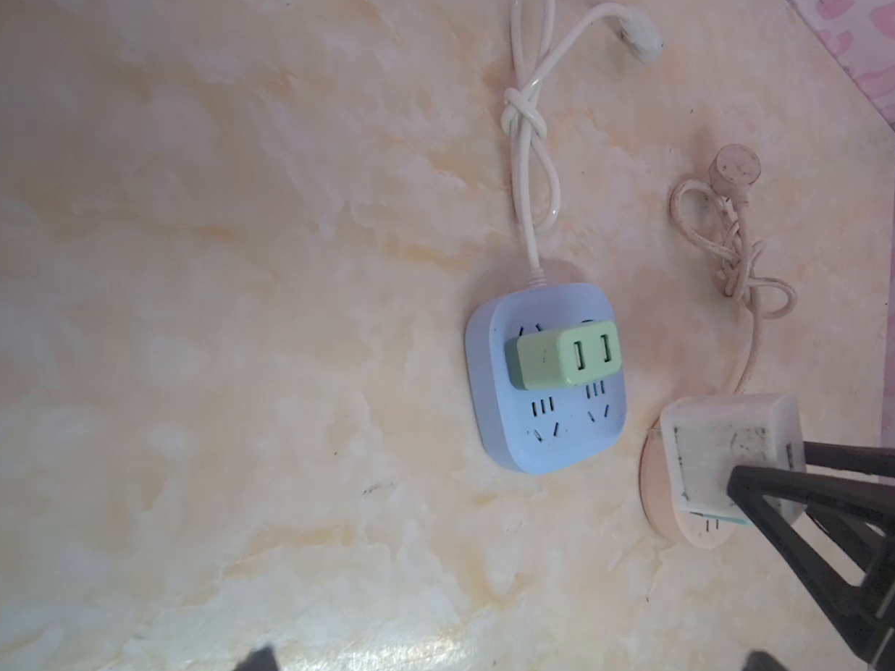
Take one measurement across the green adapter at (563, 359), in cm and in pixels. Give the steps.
Real size ≈ 2.5 cm
Opposite edges: (558, 329), (569, 386)
Size in pixels = √((569 - 558)² + (386 - 329)²) = 58 px
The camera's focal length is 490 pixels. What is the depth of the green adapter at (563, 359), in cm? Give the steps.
Distance from the camera = focal length × real size / size in pixels = 490 × 2.5 / 58 = 21.1 cm
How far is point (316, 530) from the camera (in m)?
0.235
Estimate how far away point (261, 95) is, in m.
0.220
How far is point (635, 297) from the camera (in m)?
0.363
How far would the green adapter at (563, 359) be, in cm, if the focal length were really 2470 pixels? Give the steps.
Distance from the camera = focal length × real size / size in pixels = 2470 × 2.5 / 58 = 106.5 cm
